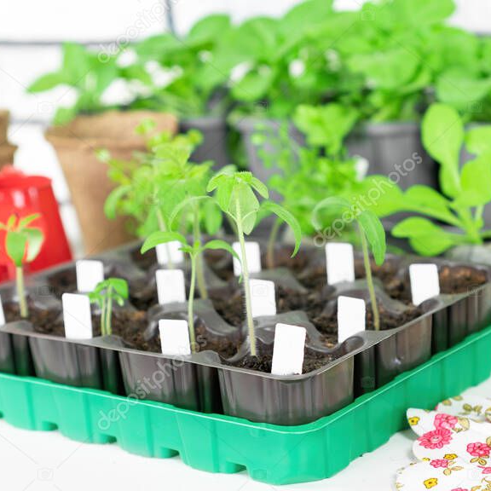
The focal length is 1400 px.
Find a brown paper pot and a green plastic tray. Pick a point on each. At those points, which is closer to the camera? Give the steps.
Brown paper pot: at (95, 170), depth ≈ 79.0 cm
Green plastic tray: at (227, 431), depth ≈ 54.7 cm
Depths: 54.7 < 79.0
Closer: green plastic tray
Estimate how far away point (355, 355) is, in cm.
55.9
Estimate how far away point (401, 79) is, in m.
0.735
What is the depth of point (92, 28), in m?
1.001
